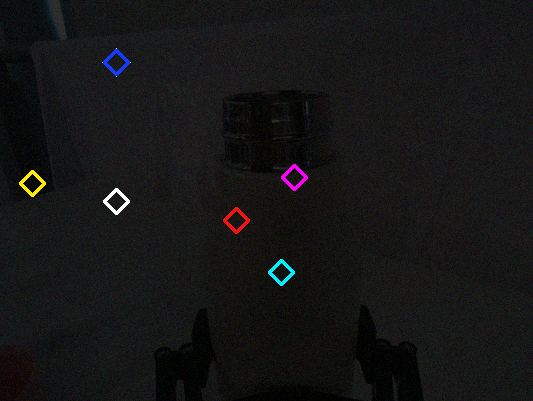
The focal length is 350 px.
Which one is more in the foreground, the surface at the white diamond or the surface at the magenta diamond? The surface at the magenta diamond
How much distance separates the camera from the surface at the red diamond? 12.5 centimetres
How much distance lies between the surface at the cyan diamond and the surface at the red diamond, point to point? 2.4 centimetres
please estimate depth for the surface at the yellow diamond 113.4 centimetres
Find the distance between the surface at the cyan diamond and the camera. 12.6 centimetres
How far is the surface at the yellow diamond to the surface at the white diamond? 64.6 centimetres
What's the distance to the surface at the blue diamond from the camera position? 72.2 centimetres
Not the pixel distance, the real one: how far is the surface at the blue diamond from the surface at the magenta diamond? 73.8 centimetres
